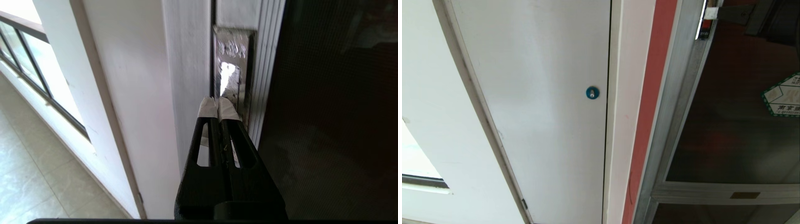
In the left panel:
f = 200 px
[request] Guess how far point (64, 180) is from the lens. Measure in meters. Tell me briefly.
[reply] About 1.72 m from the camera.
[request] Guess how far the floor tiles located at (37, 174) is from the lens. Measure in meters. Tell me briefly.
[reply] About 1.76 m from the camera.
[request] Guess how far point (144, 98) is from the lens. Measure in meters. Tell me briefly.
[reply] About 0.56 m from the camera.
